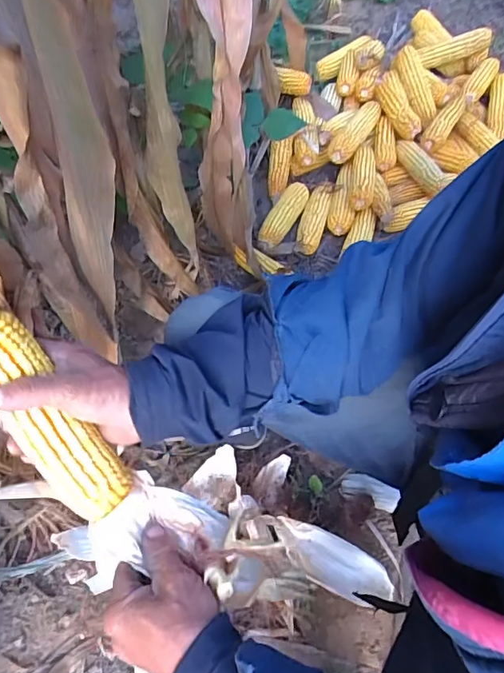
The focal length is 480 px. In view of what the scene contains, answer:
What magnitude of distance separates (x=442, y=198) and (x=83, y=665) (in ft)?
2.733

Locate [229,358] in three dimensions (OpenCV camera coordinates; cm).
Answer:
(-1.8, 1.8, 40.0)

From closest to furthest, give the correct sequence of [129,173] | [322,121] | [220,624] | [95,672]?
[220,624] → [129,173] → [95,672] → [322,121]

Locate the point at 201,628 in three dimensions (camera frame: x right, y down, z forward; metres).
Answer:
(-0.035, 0.203, 0.336)

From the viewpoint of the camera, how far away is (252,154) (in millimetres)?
1168

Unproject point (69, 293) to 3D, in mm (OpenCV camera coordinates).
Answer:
(-233, -54, 623)

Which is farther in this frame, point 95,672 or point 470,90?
point 470,90

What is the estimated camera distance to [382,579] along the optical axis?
30.42 inches

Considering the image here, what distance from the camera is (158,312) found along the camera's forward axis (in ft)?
2.961

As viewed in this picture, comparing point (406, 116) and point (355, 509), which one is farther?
point (406, 116)

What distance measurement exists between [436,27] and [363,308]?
136.7cm

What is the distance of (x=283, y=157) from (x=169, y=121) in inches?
22.36

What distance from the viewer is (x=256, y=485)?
84.3 cm

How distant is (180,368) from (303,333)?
0.103 meters

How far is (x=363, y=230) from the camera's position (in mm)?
1111

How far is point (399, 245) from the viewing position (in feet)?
1.221

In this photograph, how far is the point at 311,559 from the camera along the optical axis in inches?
30.96

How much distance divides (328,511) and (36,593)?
0.496 metres

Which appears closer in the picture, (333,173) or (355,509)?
(355,509)

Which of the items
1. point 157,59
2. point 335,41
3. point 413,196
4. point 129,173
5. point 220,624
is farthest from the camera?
point 335,41

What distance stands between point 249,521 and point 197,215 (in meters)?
0.694

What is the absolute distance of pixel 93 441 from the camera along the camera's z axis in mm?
403

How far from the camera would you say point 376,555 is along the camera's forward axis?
79.9cm
